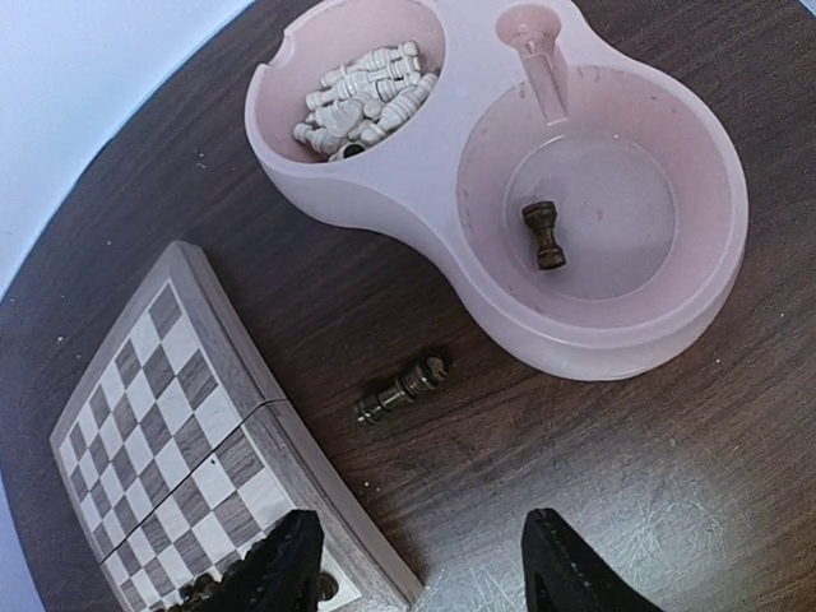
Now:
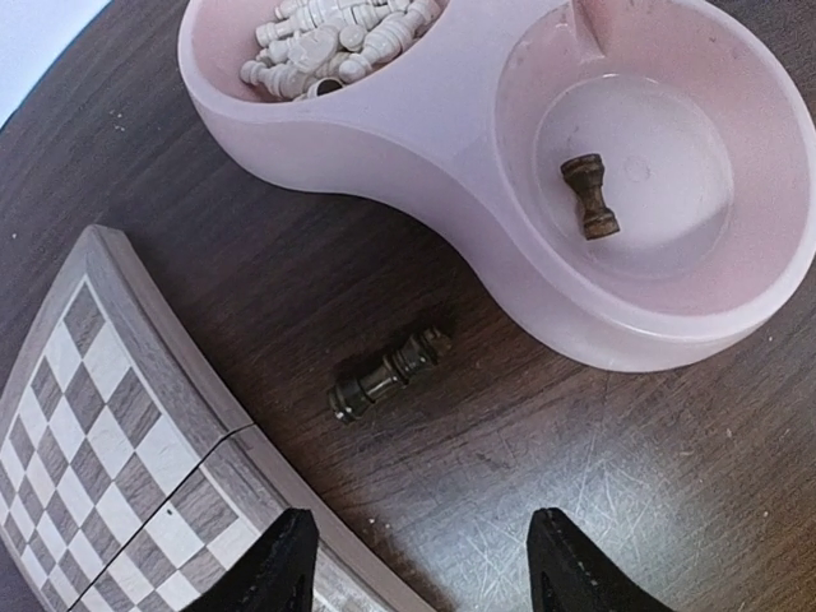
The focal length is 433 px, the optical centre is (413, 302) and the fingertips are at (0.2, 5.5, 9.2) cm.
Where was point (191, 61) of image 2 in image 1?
[254, 125]
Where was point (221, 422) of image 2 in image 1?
[260, 393]
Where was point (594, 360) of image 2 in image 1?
[545, 367]
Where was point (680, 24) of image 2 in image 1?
[625, 88]
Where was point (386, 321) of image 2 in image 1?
[390, 327]
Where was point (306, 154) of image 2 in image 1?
[335, 200]
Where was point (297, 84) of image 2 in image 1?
[333, 145]
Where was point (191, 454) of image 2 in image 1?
[236, 416]
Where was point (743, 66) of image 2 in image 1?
[681, 118]
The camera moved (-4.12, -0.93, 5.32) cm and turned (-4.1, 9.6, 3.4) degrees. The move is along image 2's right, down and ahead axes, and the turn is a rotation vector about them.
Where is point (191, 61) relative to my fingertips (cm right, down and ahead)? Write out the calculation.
Match in image 1: (254, 125)
Lens distortion: too large to triangulate
Estimated depth ~ 15.1 cm
Right of the camera ~ -9.7 cm
Down from the camera ~ -10.5 cm
From the fingertips = (right, down, depth) - fingertips = (-9.7, -10.5, 15.1) - (0.2, 5.5, 9.2) = (-9.9, -16.0, 5.9) cm
Between the fingers? no
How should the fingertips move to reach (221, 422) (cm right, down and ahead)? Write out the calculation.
Match in image 1: (260, 393)
Lens distortion: too large to triangulate
Estimated depth ~ 16.9 cm
Right of the camera ~ -8.3 cm
Down from the camera ~ 5.2 cm
From the fingertips = (right, down, depth) - fingertips = (-8.3, 5.2, 16.9) - (0.2, 5.5, 9.2) = (-8.5, -0.3, 7.7) cm
Between the fingers? no
